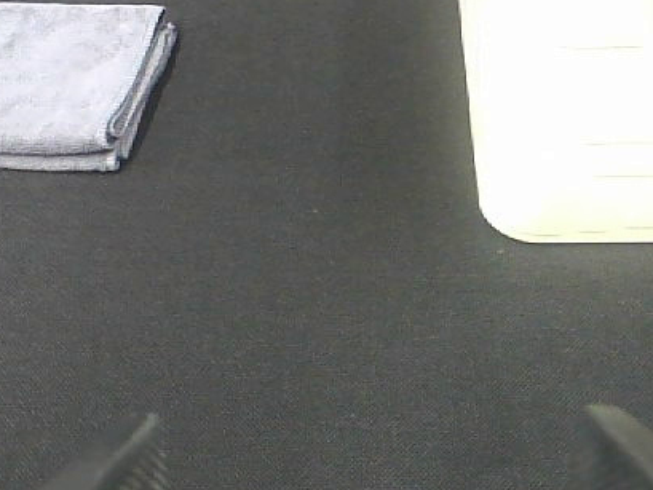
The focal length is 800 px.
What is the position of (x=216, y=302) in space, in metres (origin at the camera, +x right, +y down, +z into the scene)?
(-0.062, 0.032, 0.451)

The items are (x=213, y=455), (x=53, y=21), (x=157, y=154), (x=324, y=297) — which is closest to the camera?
(x=213, y=455)

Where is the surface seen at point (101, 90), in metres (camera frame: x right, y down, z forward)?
(-0.150, -0.103, 0.547)

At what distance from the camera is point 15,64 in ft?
1.874

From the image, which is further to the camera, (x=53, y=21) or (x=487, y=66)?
(x=53, y=21)

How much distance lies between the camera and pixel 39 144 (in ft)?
1.696

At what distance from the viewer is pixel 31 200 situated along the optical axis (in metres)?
0.511

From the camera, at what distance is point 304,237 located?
47.8cm

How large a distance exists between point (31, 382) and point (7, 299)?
0.201ft

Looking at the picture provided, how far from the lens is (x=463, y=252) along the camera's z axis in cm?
46.2

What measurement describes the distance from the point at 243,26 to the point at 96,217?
210 millimetres

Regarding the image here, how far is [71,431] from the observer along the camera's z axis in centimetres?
40.3

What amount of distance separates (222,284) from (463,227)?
14.6 centimetres

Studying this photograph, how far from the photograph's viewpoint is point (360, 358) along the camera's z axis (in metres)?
0.420

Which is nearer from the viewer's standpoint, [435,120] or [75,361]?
[75,361]

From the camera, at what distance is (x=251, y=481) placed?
1.244ft

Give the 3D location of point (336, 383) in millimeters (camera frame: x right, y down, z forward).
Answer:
(5, 72, 411)

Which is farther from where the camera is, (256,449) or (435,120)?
(435,120)

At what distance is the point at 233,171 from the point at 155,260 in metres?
0.083

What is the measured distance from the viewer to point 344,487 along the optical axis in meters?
0.373

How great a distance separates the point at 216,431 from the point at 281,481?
0.043 meters

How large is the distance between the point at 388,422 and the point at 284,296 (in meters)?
0.098

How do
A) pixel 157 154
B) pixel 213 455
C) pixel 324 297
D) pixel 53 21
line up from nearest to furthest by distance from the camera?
1. pixel 213 455
2. pixel 324 297
3. pixel 157 154
4. pixel 53 21
